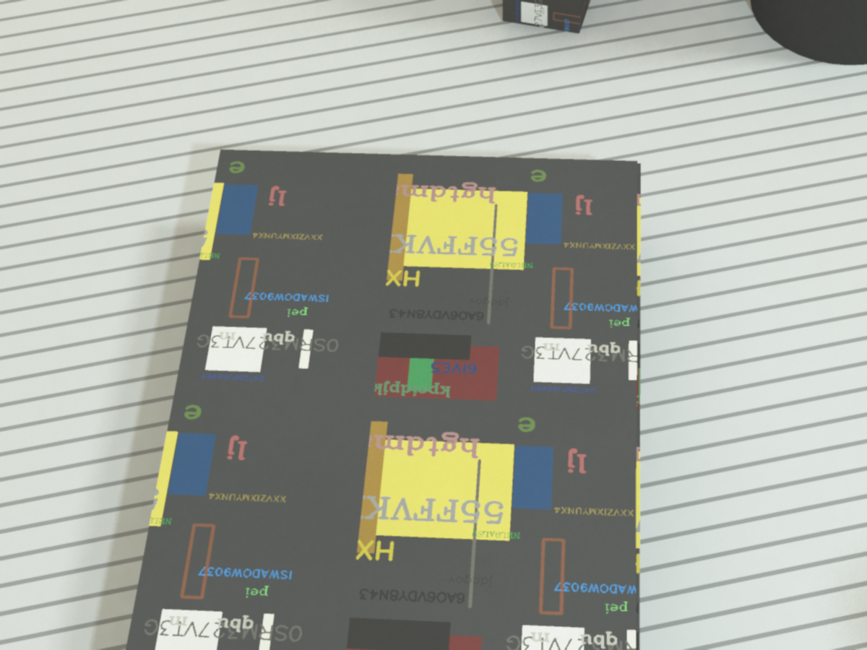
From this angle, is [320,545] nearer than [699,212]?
Yes

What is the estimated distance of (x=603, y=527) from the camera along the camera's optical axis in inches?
18.34

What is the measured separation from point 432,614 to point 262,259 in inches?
4.78

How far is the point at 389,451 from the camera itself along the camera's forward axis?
1.581ft

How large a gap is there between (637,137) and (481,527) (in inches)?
6.73

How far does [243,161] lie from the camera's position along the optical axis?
546 mm

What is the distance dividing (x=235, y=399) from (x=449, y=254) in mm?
74

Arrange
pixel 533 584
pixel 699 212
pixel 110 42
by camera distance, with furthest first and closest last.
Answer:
pixel 110 42
pixel 699 212
pixel 533 584

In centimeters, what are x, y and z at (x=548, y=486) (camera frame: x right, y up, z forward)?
(2.9, -4.0, 47.4)

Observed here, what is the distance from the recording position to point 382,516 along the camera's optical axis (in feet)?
1.54

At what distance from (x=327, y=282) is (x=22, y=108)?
0.15 metres

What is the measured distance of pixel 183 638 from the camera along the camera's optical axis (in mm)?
451

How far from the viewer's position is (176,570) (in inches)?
18.20

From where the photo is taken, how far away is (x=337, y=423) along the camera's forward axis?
48.8 centimetres

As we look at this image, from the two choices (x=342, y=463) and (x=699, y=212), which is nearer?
(x=342, y=463)

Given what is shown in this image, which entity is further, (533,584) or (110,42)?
(110,42)

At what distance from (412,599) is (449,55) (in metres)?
0.22

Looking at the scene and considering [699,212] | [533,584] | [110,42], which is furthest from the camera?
[110,42]

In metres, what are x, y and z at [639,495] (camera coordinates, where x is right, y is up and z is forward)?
(0.051, -0.042, 0.472)

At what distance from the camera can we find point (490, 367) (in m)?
0.50

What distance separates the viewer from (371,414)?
48.9cm

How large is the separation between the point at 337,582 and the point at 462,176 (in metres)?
0.14

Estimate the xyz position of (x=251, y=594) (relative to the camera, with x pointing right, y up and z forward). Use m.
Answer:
(-0.044, -0.065, 0.458)
